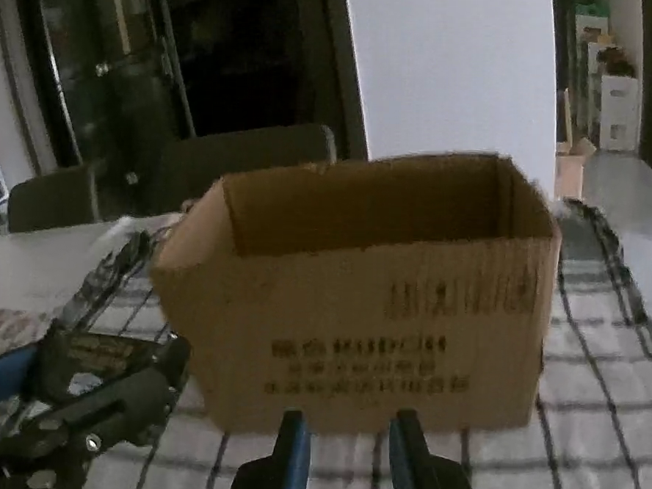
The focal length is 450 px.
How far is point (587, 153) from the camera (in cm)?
159.3
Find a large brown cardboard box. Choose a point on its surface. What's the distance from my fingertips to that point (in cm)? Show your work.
Where the fingertips would meet: at (353, 426), depth ≈ 12.9 cm
Large brown cardboard box: at (348, 294), depth ≈ 23.6 cm
Ahead = object depth - fingertip depth = 23.6 - 12.9 = 10.7 cm
Right of the fingertips ≈ -0.2 cm
Down from the fingertips ≈ -4.0 cm
Total distance = √(ahead² + right² + down²) = √(10.7² + (-0.2)² + (-4.0)²) = 11.4 cm
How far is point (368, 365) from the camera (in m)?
0.266
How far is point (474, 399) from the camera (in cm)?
27.6
